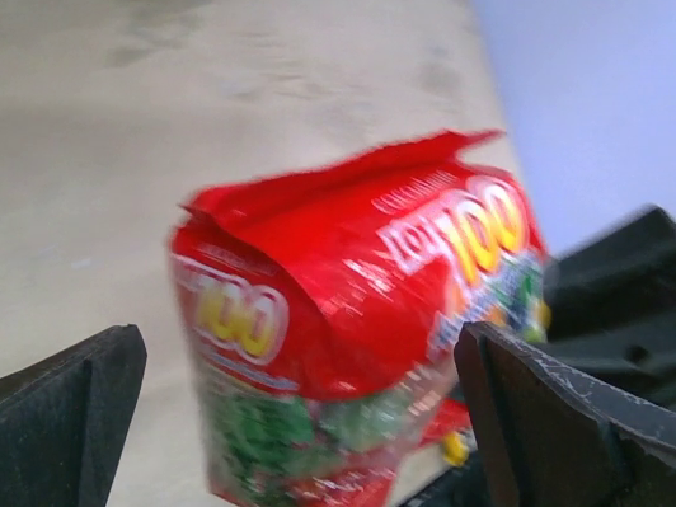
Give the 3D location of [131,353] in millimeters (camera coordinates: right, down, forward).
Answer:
(-54, 26, 141)

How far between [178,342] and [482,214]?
233mm

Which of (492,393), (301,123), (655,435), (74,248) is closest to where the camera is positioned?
(655,435)

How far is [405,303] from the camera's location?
0.15 meters

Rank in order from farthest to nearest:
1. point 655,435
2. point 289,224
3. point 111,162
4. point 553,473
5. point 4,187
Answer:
point 111,162, point 4,187, point 289,224, point 553,473, point 655,435

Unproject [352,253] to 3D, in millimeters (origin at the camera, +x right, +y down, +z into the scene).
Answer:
(4, 0, 145)

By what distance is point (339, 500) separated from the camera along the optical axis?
17.1cm

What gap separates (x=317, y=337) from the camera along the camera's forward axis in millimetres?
139

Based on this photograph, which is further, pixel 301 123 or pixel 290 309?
pixel 301 123

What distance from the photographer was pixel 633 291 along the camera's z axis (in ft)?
0.77

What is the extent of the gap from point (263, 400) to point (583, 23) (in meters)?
0.76

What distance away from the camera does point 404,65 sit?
623mm

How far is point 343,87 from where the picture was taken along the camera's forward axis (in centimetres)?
53.2

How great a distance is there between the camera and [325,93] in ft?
1.67

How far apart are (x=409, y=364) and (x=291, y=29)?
1.380 feet

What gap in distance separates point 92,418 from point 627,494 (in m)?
0.10

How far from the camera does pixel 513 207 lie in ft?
0.63

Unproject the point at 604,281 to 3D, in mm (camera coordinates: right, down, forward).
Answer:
(112, 12, 231)

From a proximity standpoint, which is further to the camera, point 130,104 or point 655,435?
point 130,104

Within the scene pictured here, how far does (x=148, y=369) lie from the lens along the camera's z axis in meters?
0.33

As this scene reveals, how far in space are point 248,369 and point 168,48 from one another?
31.8 centimetres

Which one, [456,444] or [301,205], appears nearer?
[301,205]

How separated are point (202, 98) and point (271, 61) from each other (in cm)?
9.1
